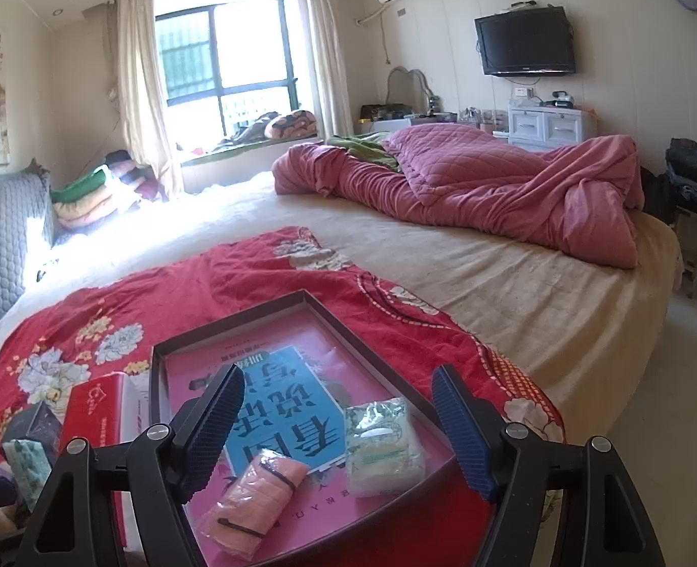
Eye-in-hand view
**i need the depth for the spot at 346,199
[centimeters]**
approximately 99.5cm

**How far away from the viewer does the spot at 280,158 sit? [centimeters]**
approximately 116.0cm

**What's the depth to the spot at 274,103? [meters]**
approximately 3.287m

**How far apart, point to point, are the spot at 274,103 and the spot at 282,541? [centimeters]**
approximately 401.8cm

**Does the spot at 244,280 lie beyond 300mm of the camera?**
yes

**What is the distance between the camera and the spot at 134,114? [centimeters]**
approximately 190.8cm

